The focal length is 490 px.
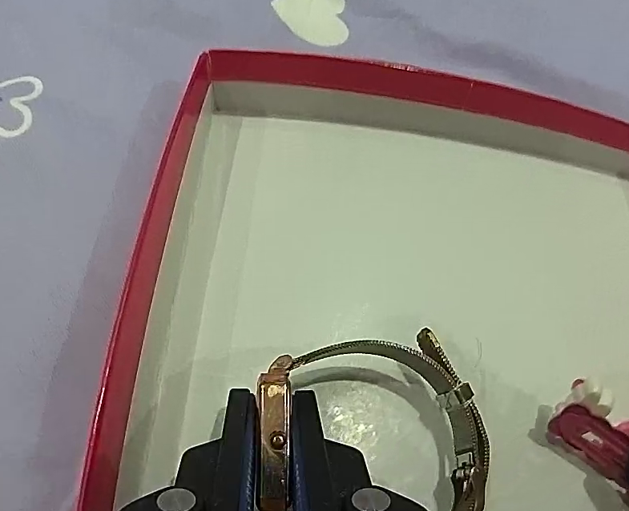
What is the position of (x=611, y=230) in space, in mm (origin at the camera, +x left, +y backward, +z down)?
(-123, -177, -12)

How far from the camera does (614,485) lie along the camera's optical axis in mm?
125

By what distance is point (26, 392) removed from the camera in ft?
0.36

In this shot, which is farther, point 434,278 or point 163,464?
point 434,278

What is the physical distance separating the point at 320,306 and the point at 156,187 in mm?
58

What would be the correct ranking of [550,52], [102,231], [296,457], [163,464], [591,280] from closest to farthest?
[296,457] < [163,464] < [102,231] < [591,280] < [550,52]

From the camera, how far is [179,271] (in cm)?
14.0

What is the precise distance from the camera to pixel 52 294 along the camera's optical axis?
125 millimetres

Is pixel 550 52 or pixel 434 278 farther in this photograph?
pixel 550 52

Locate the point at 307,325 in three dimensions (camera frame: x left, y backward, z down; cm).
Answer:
(0.2, -14.1, 2.0)

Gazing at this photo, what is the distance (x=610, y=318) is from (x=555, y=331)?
1.09 inches

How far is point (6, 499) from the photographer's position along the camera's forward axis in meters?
0.10

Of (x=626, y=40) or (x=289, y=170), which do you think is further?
(x=626, y=40)

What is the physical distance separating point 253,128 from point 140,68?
50 mm

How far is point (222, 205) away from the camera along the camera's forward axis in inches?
6.20

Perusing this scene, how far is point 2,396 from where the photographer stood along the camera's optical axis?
0.11 m

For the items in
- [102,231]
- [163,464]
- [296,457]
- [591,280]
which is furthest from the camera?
[591,280]

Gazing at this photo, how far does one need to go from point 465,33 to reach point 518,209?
0.318 ft

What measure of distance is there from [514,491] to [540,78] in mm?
182

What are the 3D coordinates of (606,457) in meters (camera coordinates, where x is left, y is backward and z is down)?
(-0.089, -0.120, 0.058)

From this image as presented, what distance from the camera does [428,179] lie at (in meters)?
0.17

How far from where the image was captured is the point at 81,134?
15.1 centimetres

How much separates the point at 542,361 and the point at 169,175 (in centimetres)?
12.8
